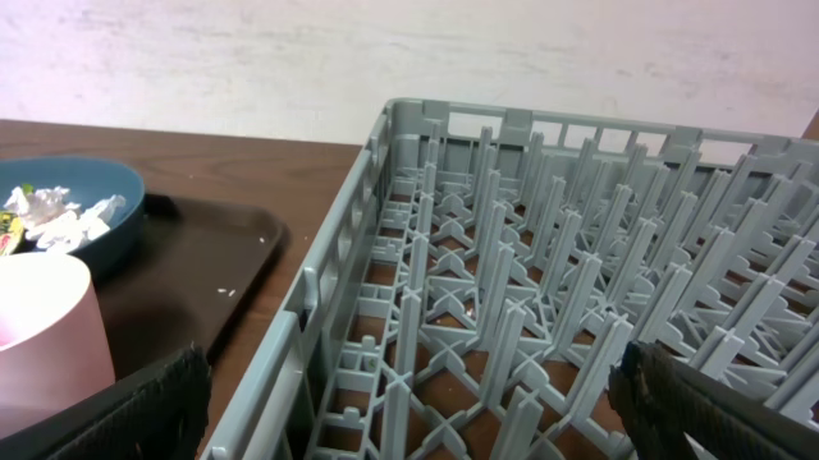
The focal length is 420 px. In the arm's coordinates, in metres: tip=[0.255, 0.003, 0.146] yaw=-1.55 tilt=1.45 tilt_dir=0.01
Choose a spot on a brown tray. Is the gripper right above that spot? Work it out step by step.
Brown tray: at (202, 254)
Going straight down, the gripper lands: below the image
Offset right in the image ≈ -0.176 m
Offset up in the image ≈ 0.240 m
Image right, in the arm's axes = (cos(yaw), sin(yaw)) = (cos(-1.55), sin(-1.55)) = (0.021, -1.000)
Image up, in the arm's axes = (-sin(yaw), cos(yaw)) = (1.000, 0.021)
Move = offset right × image right + offset up × image up = -0.176 × (0.021, -1.000) + 0.240 × (1.000, 0.021) = (0.236, 0.181) m
New position = tip + move = (0.255, 0.003) + (0.236, 0.181) = (0.491, 0.184) m
Length of the move = √(0.236² + 0.181²) = 0.297 m
Lined up (within 0.02 m)? 0.297 ≥ 0.02, so no
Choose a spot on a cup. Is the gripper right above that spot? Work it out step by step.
Cup: at (55, 353)
Going straight down, the gripper lands: below the image
Offset right in the image ≈ -0.163 m
Offset up in the image ≈ 0.071 m
Image right, in the arm's axes = (cos(yaw), sin(yaw)) = (cos(-1.55), sin(-1.55)) = (0.021, -1.000)
Image up, in the arm's axes = (-sin(yaw), cos(yaw)) = (1.000, 0.021)
Move = offset right × image right + offset up × image up = -0.163 × (0.021, -1.000) + 0.071 × (1.000, 0.021) = (0.068, 0.164) m
New position = tip + move = (0.255, 0.003) + (0.068, 0.164) = (0.323, 0.167) m
Length of the move = √(0.068² + 0.164²) = 0.178 m
Lined up (within 0.02 m)? 0.178 ≥ 0.02, so no
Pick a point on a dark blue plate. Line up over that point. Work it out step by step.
Dark blue plate: at (97, 179)
Going straight down, the gripper lands: below the image
Offset right in the image ≈ -0.295 m
Offset up in the image ≈ 0.300 m
Image right, in the arm's axes = (cos(yaw), sin(yaw)) = (cos(-1.55), sin(-1.55)) = (0.021, -1.000)
Image up, in the arm's axes = (-sin(yaw), cos(yaw)) = (1.000, 0.021)
Move = offset right × image right + offset up × image up = -0.295 × (0.021, -1.000) + 0.300 × (1.000, 0.021) = (0.294, 0.301) m
New position = tip + move = (0.255, 0.003) + (0.294, 0.301) = (0.549, 0.304) m
Length of the move = √(0.294² + 0.301²) = 0.421 m
Already lined up (within 0.02 m)? 0.421 ≥ 0.02, so no
